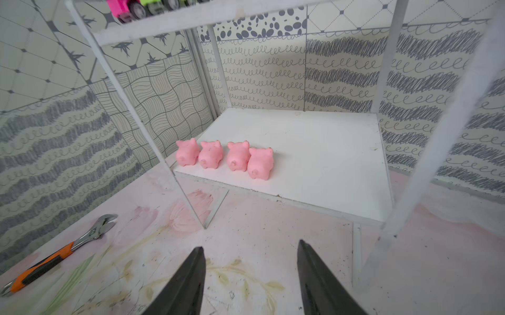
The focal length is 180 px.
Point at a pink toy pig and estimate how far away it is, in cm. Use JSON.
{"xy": [260, 165], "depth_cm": 21.3}
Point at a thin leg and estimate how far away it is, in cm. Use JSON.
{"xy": [356, 261], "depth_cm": 28.4}
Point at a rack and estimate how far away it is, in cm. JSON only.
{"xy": [348, 192], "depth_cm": 19.2}
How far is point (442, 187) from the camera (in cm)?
35.6
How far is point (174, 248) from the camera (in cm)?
35.4
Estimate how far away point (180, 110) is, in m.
0.65
